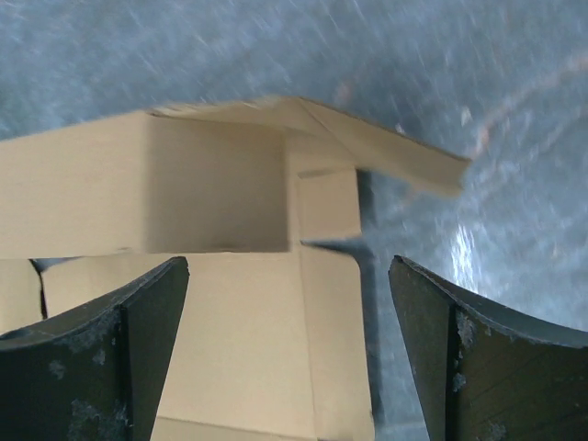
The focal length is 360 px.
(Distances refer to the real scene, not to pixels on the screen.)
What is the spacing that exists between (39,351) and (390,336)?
27.5cm

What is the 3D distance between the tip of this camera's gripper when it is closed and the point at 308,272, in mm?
169

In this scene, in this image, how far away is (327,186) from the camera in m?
0.30

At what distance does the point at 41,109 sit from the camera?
416 mm

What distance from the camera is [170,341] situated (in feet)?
0.42

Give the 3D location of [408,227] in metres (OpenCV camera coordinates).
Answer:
(0.092, 0.005, 0.286)

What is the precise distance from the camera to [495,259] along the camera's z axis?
0.27m

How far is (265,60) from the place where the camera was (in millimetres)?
318

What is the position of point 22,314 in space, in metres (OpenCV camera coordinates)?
(-0.342, 0.119, 0.451)

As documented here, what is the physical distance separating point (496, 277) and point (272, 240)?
19.7 cm

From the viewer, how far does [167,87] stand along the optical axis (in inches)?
13.96

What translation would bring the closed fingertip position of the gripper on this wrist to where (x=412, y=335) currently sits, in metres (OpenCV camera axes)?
(0.044, 0.021, -0.026)

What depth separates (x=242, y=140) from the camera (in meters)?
0.16

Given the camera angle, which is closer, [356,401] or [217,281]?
[356,401]

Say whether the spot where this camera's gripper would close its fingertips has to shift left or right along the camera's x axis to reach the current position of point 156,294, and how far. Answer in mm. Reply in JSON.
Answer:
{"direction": "left", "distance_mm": 42}

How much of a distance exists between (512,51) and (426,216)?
0.13 meters

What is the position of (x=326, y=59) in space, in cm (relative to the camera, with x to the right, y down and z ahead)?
(2.9, -13.5, 29.9)

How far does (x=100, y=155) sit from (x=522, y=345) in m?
0.17

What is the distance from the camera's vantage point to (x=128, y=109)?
1.225 feet

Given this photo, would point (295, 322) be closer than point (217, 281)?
Yes

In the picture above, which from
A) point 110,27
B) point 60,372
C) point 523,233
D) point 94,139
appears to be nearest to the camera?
point 60,372

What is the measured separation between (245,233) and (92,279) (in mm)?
330

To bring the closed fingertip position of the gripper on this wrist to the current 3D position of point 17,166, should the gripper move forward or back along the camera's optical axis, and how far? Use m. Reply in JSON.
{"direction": "forward", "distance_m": 0.030}

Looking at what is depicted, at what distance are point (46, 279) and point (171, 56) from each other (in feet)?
1.00

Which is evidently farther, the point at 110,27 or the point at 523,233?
the point at 110,27

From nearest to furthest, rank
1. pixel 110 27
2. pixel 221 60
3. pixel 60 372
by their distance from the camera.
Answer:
pixel 60 372 < pixel 221 60 < pixel 110 27

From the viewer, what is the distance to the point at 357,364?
0.30 metres
